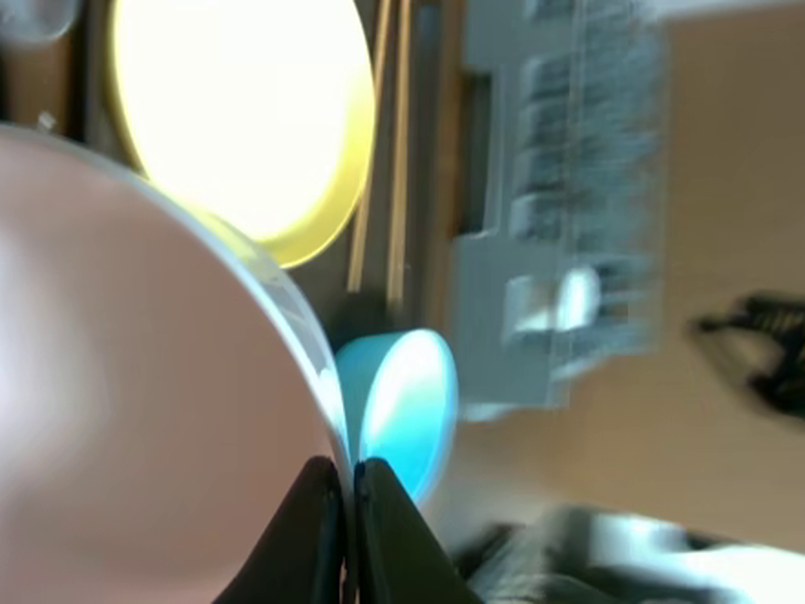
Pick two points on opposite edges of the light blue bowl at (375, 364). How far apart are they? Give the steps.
True span: about 11.5 cm
Opposite edges: (390, 334), (419, 502)
Span in the image = sqrt((419 - 390)^2 + (502 - 334)^2) = 170 px
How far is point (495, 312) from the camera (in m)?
0.516
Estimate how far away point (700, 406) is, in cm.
90.9
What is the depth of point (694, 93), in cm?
90.8
